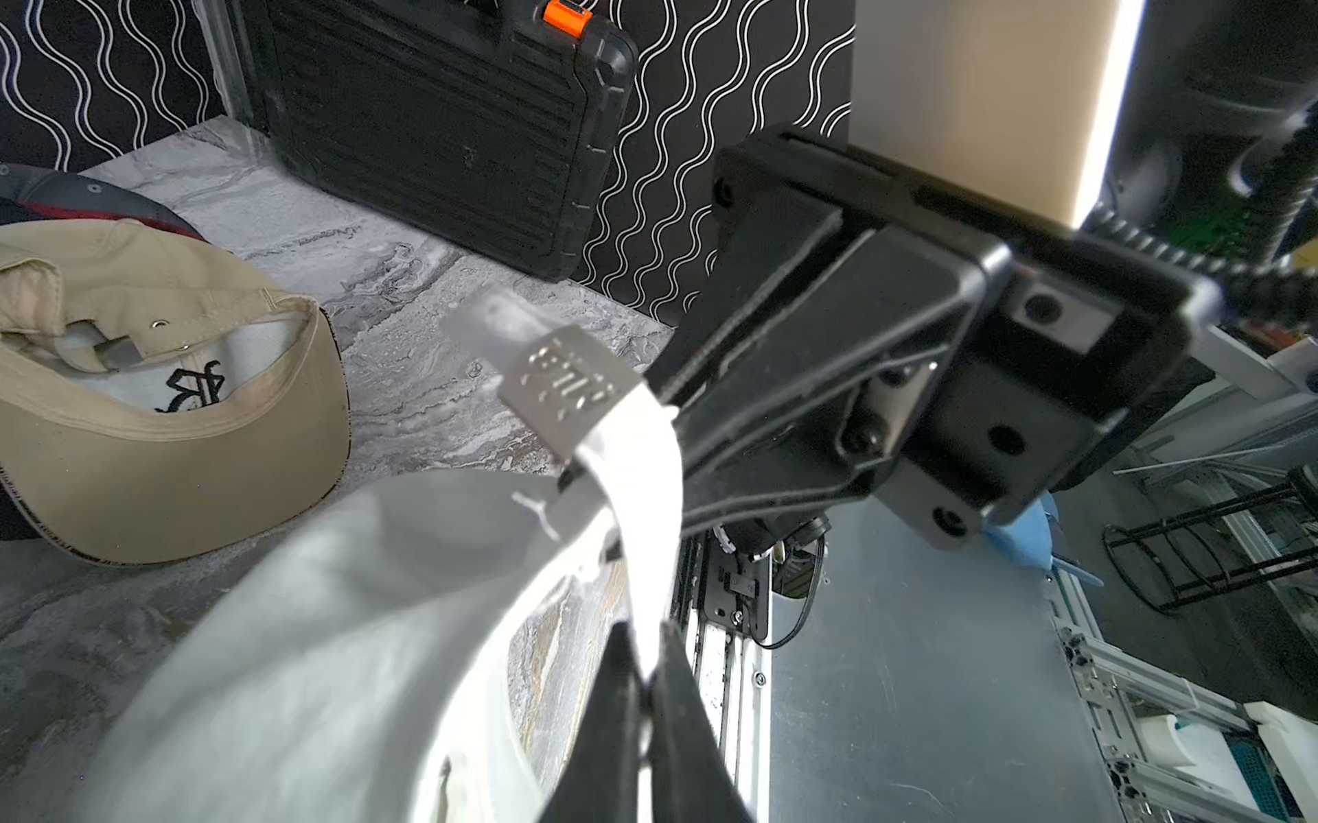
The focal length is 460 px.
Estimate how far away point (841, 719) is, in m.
0.432
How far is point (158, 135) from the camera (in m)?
0.547
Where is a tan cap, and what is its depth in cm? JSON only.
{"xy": [139, 484], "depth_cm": 33.0}
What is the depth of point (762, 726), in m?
0.403
